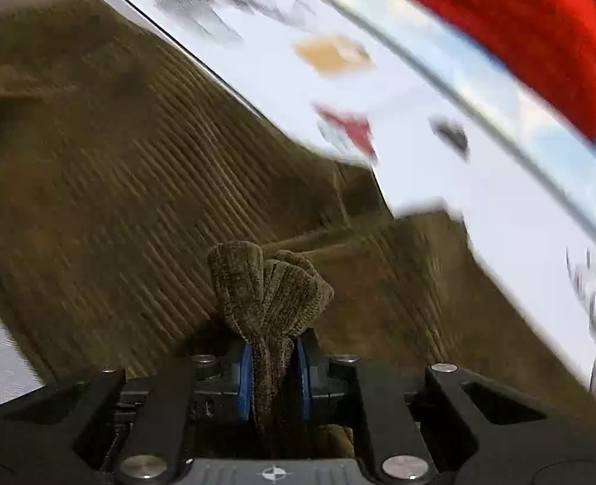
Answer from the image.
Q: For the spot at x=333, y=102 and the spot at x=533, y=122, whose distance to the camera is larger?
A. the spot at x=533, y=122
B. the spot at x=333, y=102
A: A
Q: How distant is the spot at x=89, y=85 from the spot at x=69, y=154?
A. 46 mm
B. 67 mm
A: B
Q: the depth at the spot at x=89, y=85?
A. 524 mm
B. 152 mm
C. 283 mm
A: C
